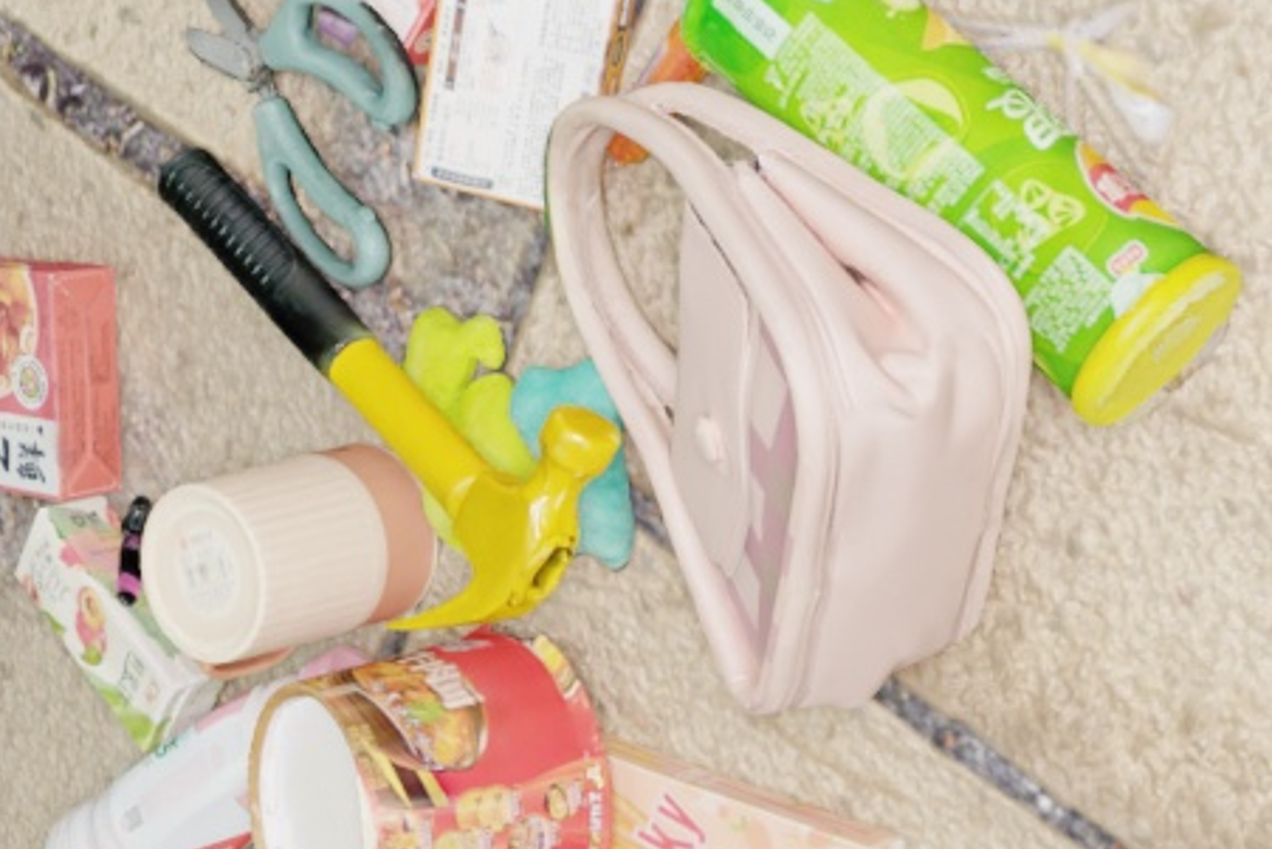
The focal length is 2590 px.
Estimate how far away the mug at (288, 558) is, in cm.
113.9
